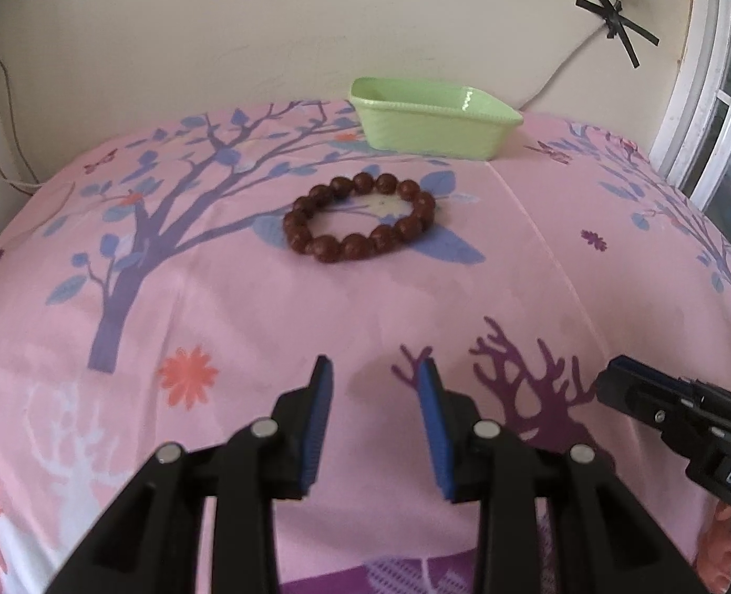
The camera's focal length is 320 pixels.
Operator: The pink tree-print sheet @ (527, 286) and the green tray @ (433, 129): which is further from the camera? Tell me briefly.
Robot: The more distant is the green tray.
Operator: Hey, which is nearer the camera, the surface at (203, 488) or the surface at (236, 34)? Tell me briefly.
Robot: The surface at (203, 488) is the nearer one.
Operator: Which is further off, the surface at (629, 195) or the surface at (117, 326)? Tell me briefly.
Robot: Looks like the surface at (629, 195).
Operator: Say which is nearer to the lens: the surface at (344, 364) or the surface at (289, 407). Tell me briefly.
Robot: The surface at (289, 407) sits closer.
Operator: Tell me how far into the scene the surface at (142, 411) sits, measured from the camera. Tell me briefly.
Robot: It's roughly 11.9 centimeters from the lens.
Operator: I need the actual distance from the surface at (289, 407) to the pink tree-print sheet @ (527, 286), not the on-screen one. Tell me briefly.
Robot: Roughly 15.5 centimeters in a straight line.
